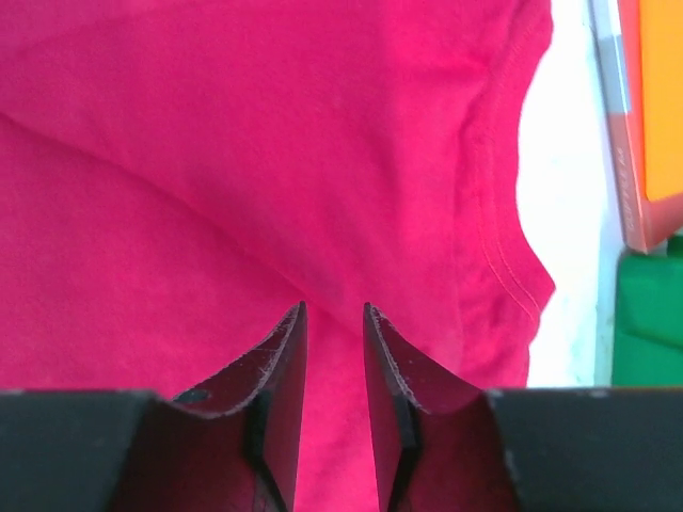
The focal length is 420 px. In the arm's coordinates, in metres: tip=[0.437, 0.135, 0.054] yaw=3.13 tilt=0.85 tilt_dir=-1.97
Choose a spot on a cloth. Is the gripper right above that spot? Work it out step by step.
Cloth: at (215, 160)
Going straight down, the gripper lands at: (298, 296)
Error right in the picture ≈ -0.035 m
Error up in the picture ≈ 0.057 m
Picture right, in the arm's axes = (cos(yaw), sin(yaw)) = (cos(3.13), sin(3.13)) = (-1.000, 0.012)
Picture up, in the arm's axes = (-sin(yaw), cos(yaw)) = (-0.012, -1.000)
Move = error right × picture right + error up × picture up = -0.035 × (-1.000, 0.012) + 0.057 × (-0.012, -1.000) = (0.034, -0.057) m
New position = tip + move = (0.437, 0.135) + (0.034, -0.057) = (0.471, 0.078) m
Distance to move = √(0.034² + (-0.057)²) = 0.066 m
Lined up (within 0.02 m)? 0.066 ≥ 0.02, so no
